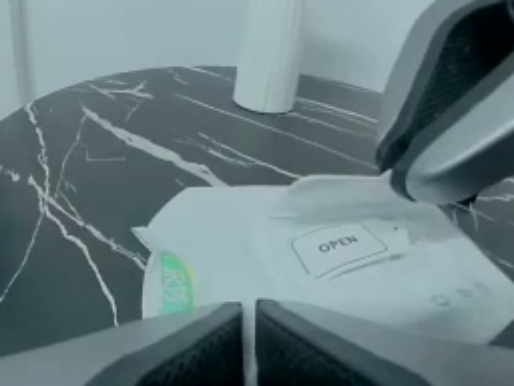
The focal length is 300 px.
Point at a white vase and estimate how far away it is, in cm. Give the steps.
Position in the image: (268, 71)
Edge pixels: (246, 20), (302, 28)
Size in the image = √((302 - 246)² + (28 - 20)²) = 57 px
Physical size ≈ 7.7 cm
Depth = focal length · physical size / size in the image = 300 · 7.7 / 57 = 40.5 cm
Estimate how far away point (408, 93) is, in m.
0.12
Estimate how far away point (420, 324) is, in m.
0.12
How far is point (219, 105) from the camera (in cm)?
43.9
